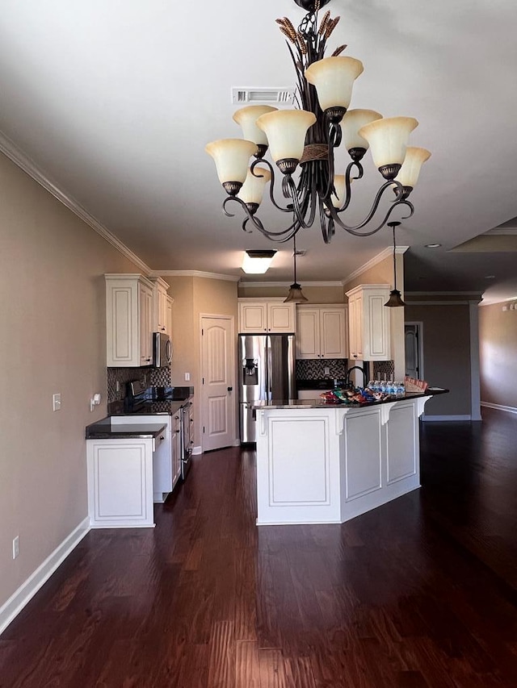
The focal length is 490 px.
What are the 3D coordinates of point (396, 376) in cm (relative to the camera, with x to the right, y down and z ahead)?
(160, 38, 564)

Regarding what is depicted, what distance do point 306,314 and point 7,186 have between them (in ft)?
18.5

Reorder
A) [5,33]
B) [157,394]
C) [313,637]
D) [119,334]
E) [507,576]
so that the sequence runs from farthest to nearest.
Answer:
[157,394] → [119,334] → [507,576] → [313,637] → [5,33]

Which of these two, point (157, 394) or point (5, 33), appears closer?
point (5, 33)

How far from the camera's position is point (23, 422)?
285 cm

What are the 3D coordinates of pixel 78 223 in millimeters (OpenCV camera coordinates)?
(-1458, -983, 3934)

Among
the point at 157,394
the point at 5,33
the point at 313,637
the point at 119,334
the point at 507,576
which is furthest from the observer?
the point at 157,394

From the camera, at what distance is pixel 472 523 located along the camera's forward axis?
3.98 metres

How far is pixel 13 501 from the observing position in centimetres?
273

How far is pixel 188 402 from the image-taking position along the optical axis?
6090 millimetres

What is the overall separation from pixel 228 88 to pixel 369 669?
2.73 metres

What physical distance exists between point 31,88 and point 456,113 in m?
2.11

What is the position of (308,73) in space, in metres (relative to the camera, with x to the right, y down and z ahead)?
(0.16, -0.86, 1.54)

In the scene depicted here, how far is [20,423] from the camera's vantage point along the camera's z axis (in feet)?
9.25

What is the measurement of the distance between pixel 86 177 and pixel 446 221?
3.24m

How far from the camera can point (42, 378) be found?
314 cm

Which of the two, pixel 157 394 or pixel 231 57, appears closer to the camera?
pixel 231 57

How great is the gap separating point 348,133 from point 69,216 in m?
2.60

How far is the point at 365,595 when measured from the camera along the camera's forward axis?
2828mm

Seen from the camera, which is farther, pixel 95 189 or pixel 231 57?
pixel 95 189

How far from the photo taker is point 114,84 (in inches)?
87.4

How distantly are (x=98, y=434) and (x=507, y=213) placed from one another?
4061 mm

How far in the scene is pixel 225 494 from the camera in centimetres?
488
